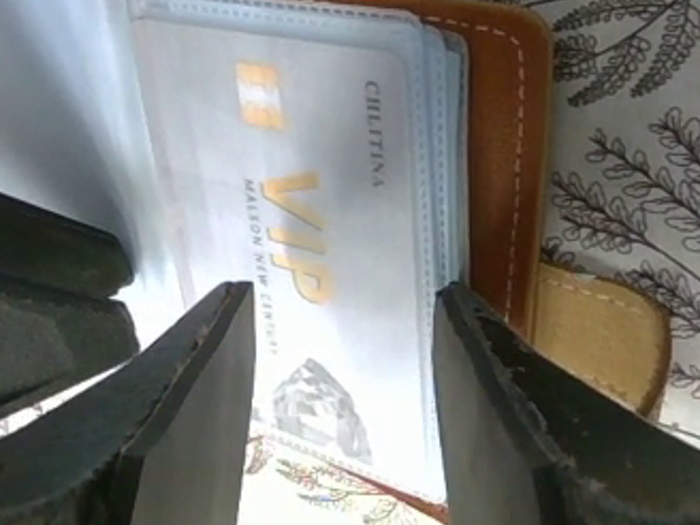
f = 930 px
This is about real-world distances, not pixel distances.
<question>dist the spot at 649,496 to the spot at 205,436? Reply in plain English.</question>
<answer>The vector from the spot at 649,496 to the spot at 205,436 has a length of 2.0in.</answer>
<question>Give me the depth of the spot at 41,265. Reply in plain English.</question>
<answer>From the viewpoint of this photo, the spot at 41,265 is 7.3in away.</answer>
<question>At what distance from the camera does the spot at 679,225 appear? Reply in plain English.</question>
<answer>Looking through the camera, the spot at 679,225 is about 5.1in away.</answer>
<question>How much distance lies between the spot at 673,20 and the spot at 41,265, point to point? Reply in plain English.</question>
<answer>Straight-line distance, the spot at 673,20 to the spot at 41,265: 5.1in.</answer>
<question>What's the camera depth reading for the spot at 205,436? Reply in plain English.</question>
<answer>The photo places the spot at 205,436 at a depth of 4.0in.</answer>
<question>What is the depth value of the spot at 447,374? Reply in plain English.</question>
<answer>The depth of the spot at 447,374 is 5.1in.</answer>
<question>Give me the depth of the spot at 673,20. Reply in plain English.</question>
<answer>The spot at 673,20 is at a depth of 4.6in.</answer>
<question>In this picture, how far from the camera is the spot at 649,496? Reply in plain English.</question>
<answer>In this image, the depth of the spot at 649,496 is roughly 2.6in.</answer>
